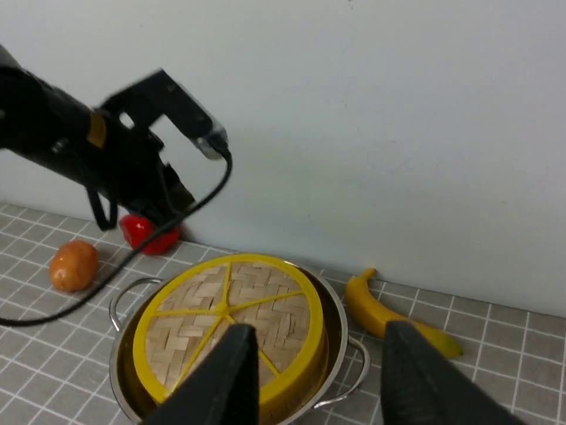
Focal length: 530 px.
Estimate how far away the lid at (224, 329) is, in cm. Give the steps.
Physical size ≈ 22.8 cm
Opposite edges: (137, 324), (323, 335)
Size in pixels = √((323 − 137)² + (335 − 324)²) = 186 px
Depth = focal length × physical size ÷ size in pixels = 530 × 22.8 ÷ 186 = 65.0 cm
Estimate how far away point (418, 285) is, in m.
0.76
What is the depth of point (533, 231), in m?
0.63
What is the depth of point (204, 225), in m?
0.84
